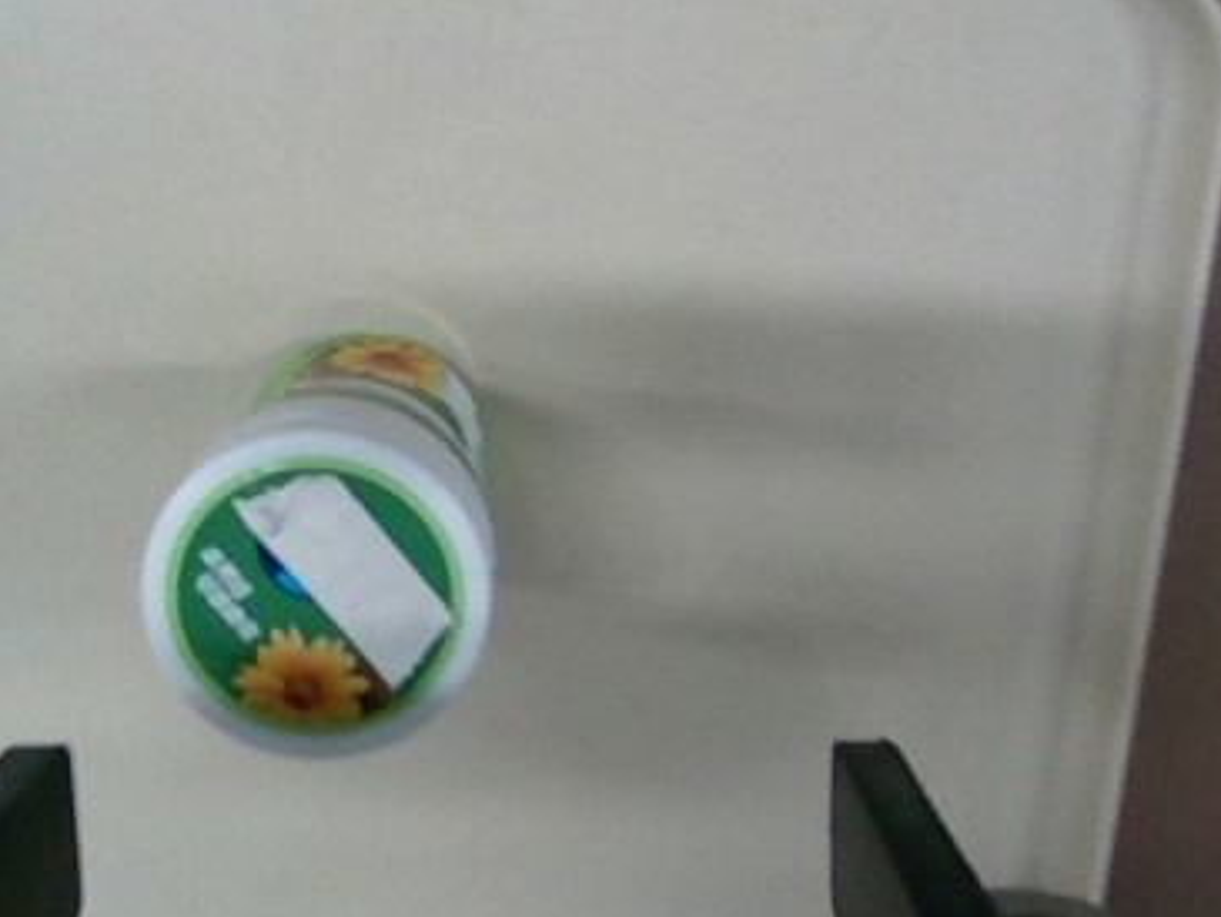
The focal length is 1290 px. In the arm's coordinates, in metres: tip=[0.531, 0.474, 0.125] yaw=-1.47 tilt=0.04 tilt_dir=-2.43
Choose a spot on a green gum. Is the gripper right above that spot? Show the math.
Green gum: at (319, 584)
Going straight down, the gripper lands at: (471, 605)
Offset right in the picture ≈ -0.024 m
Offset up in the picture ≈ 0.004 m
Picture right, in the arm's axes = (cos(yaw), sin(yaw)) = (cos(-1.47), sin(-1.47)) = (0.101, -0.995)
Picture up, in the arm's axes = (-sin(yaw), cos(yaw)) = (0.995, 0.101)
Move = offset right × picture right + offset up × picture up = -0.024 × (0.101, -0.995) + 0.004 × (0.995, 0.101) = (0.002, 0.024) m
Goal = tip + move = (0.531, 0.474) + (0.002, 0.024) = (0.533, 0.498) m
Distance to move = √(0.002² + 0.024²) = 0.024 m
Lined up (within 0.02 m)? 0.024 ≥ 0.02, so no
